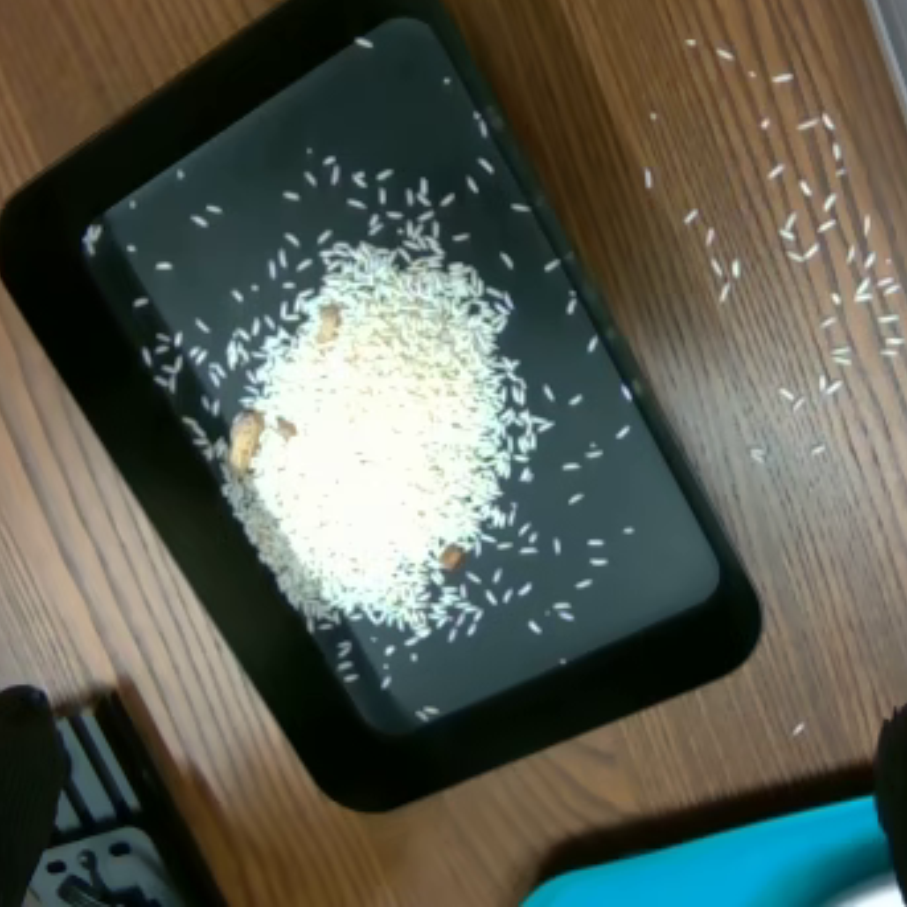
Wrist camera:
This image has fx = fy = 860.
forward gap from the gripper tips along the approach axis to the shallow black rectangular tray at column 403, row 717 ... 8 inches
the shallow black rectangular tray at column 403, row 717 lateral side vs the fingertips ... left
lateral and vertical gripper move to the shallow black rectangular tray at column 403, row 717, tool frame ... left 1 inch and down 8 inches
